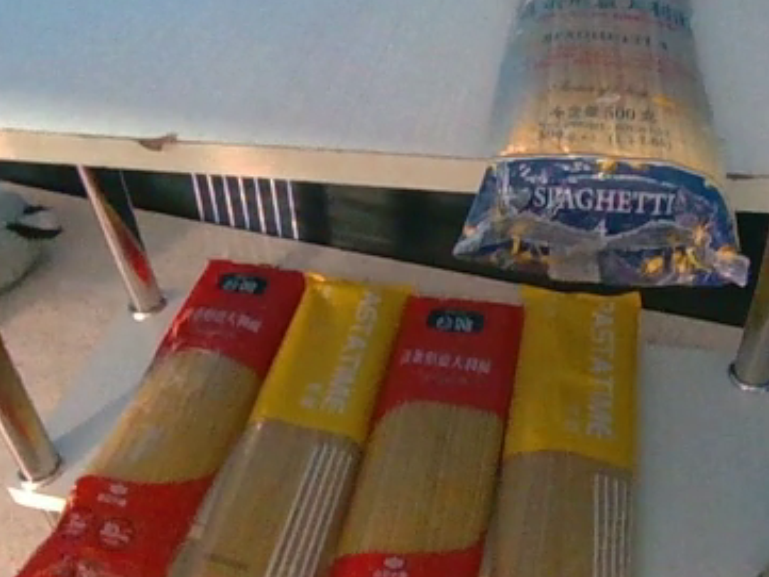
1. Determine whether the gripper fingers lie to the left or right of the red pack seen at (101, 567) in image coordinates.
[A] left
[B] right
[B]
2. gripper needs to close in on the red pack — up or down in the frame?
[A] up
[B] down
[B]
